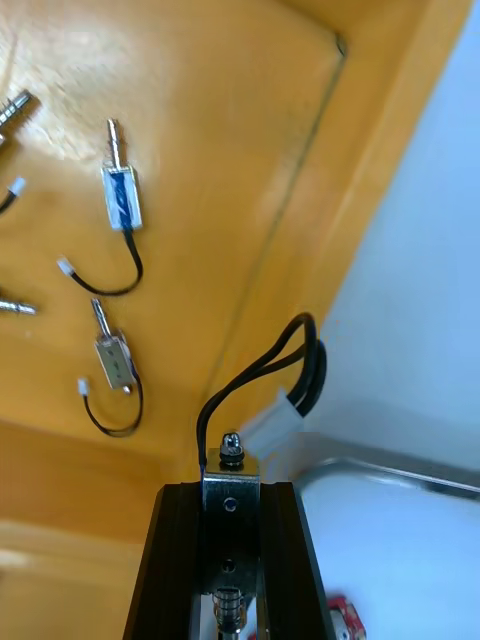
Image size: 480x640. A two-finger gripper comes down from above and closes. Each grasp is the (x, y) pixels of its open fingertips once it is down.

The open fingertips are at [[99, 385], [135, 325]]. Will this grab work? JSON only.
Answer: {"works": true}

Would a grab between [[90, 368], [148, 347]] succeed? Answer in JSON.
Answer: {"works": true}

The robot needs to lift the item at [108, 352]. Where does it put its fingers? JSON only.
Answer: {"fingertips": [[84, 359], [148, 340]]}

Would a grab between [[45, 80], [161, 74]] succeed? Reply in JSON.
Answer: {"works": false, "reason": "misses"}

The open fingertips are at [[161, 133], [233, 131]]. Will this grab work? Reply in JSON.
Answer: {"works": false, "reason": "misses"}

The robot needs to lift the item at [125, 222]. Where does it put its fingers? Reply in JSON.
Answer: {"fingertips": [[88, 201], [159, 196]]}

